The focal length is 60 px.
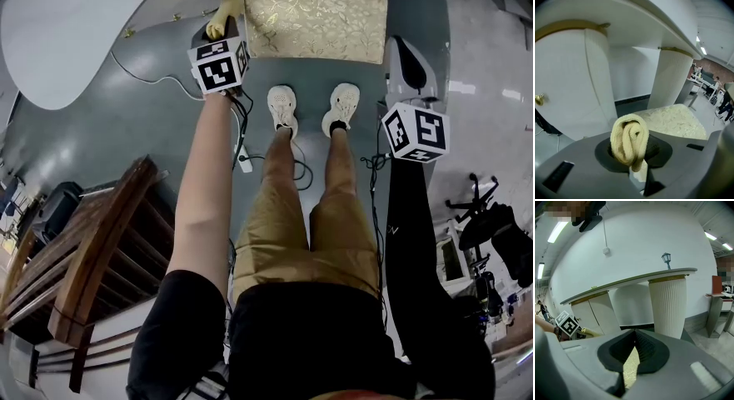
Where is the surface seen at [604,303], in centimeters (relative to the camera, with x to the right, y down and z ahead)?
(-25.6, 2.8, 46.7)

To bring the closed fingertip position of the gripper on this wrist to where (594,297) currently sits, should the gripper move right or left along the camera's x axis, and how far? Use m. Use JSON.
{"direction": "left", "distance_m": 0.291}

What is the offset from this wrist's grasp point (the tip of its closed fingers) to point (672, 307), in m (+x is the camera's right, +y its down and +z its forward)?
(0.242, -0.008, 0.216)

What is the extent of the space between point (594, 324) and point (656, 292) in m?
0.52

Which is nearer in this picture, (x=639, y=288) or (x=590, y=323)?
(x=590, y=323)

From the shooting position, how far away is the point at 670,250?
21.75 inches

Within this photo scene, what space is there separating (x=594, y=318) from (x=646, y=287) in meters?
0.65

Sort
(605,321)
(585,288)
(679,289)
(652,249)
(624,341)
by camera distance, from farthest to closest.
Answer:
(585,288), (652,249), (605,321), (679,289), (624,341)

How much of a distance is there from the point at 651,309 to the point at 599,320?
649 millimetres

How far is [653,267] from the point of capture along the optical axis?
0.65 meters

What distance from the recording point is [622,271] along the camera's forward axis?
71.3cm

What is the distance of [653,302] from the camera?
416 millimetres

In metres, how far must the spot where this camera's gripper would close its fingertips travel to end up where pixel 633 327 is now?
0.91

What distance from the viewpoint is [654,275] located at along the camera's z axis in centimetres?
24.7

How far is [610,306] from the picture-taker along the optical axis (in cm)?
56.2

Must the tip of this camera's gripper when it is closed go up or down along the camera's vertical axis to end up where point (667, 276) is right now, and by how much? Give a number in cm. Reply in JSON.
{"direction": "up", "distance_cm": 17.9}

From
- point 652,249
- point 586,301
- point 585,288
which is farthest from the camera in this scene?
point 585,288

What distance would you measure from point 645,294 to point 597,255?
3.077 feet

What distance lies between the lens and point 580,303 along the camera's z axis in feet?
1.08

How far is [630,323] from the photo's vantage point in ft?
3.03

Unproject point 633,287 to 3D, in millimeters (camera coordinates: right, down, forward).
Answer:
(-18, -167, 763)

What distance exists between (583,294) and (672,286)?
507mm

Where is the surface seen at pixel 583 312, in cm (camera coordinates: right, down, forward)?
(-37.5, 9.0, 34.6)

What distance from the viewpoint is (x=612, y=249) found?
633 mm

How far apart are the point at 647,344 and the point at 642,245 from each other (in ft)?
3.02

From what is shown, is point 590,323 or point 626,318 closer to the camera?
point 590,323

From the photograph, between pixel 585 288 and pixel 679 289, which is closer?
pixel 679 289
